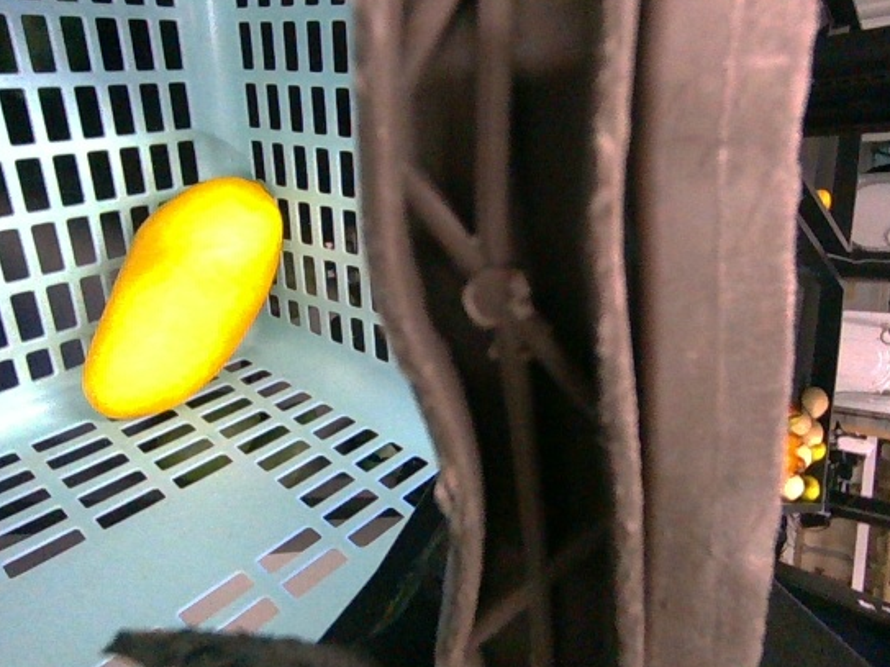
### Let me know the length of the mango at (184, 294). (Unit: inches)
4.7 inches

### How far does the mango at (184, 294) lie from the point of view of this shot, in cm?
27.5 centimeters

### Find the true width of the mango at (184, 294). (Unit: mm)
59 millimeters

